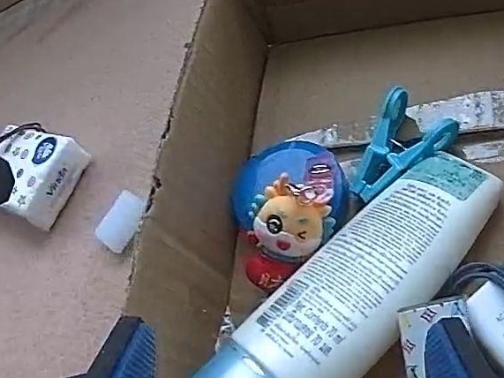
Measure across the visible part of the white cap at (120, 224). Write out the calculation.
Actual size ~ 3.1 cm
Endpoints: (106, 246), (139, 196)
Size in the image = sqrt((139 - 106)**2 + (246 - 196)**2) = 60 px
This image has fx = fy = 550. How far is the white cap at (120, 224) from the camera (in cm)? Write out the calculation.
Depth = focal length * actual size / size in the image = 550 * 3.1 / 60 = 28.4 cm
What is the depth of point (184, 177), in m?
0.216
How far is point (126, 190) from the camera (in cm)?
27.9
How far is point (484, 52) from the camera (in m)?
0.250
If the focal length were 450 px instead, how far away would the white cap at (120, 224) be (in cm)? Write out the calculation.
Depth = focal length * actual size / size in the image = 450 * 3.1 / 60 = 23.2 cm
